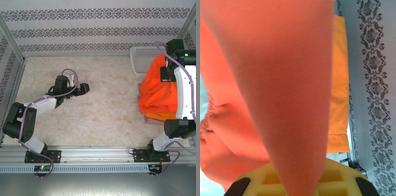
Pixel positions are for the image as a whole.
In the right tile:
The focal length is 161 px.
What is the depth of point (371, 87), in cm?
38.2
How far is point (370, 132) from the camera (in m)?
0.418
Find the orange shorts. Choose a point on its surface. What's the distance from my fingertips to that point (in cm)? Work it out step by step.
Where the fingertips would meet: pixel (300, 160), depth ≈ 9.3 cm
Orange shorts: pixel (339, 81), depth ≈ 36.2 cm
Ahead = object depth - fingertip depth = 36.2 - 9.3 = 26.9 cm
Right of the fingertips ≈ 9.0 cm
Down from the fingertips ≈ -7.7 cm
Straight-line distance = √(ahead² + right² + down²) = √(26.9² + 9.0² + (-7.7)²) = 29.4 cm
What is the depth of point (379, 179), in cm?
41.7
